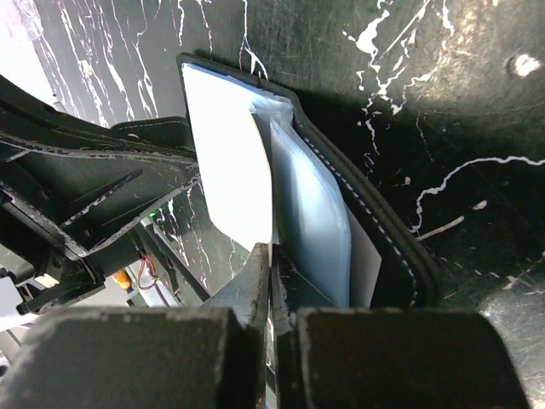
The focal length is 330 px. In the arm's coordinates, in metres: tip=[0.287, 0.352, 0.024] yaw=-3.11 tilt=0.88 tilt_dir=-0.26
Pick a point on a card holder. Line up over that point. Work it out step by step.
Card holder: at (360, 256)
Spot straight below the gripper: (298, 235)
Gap right in the picture: about 0.045 m
Gap up in the picture: about 0.034 m, after correcting for the viewing angle (in raw pixels, the point is below the landing spot)
Picture right, in the arm's axes = (cos(yaw), sin(yaw)) = (cos(-3.11), sin(-3.11)) = (-1.000, -0.032)
Picture up, in the arm's axes = (-sin(yaw), cos(yaw)) = (0.032, -1.000)
Move = gap right * picture right + gap up * picture up = 0.045 * (-1.000, -0.032) + 0.034 * (0.032, -1.000) = (-0.044, -0.035) m
Goal = tip + move = (0.287, 0.352) + (-0.044, -0.035) = (0.243, 0.317) m
Distance to move = sqrt((-0.044)^2 + (-0.035)^2) = 0.056 m
Lined up to begin with (within 0.02 m)? 0.056 >= 0.02, so no
